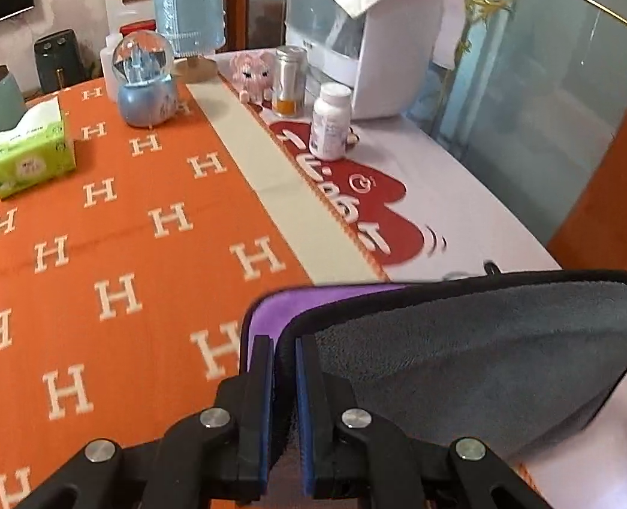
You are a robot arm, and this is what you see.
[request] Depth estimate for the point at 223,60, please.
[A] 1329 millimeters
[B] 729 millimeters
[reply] B
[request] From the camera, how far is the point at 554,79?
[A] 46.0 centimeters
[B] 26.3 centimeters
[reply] A
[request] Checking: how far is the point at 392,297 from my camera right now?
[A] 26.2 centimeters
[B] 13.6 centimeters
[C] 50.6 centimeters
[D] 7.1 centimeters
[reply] B
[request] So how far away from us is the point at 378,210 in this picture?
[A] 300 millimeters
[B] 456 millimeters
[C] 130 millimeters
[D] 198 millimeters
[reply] B
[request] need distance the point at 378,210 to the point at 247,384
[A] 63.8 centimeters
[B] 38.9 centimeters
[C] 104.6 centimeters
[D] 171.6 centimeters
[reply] B
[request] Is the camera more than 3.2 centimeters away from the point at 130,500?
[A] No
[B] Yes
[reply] B
